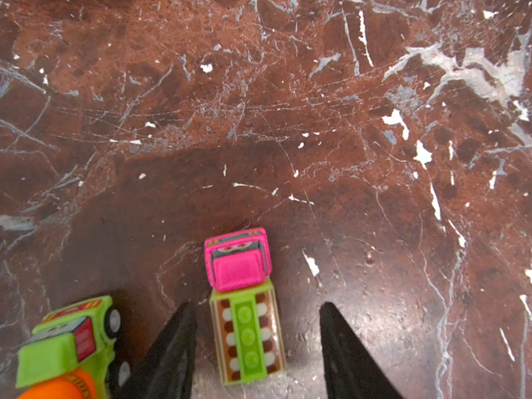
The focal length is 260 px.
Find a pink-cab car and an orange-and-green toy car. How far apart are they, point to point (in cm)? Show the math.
Pink-cab car: at (238, 262), depth ≈ 10.4 cm
Orange-and-green toy car: at (70, 369), depth ≈ 9.8 cm
Gap across the image ≈ 7.2 cm
Depth gap = 10.4 - 9.8 = 0.6 cm
Straight-line distance = sqrt(gap across the image^2 + depth gap^2) = sqrt(7.2^2 + 0.6^2) = 7.2 cm
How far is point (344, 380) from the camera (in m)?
0.068
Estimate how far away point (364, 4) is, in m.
0.154
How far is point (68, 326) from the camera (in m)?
0.105
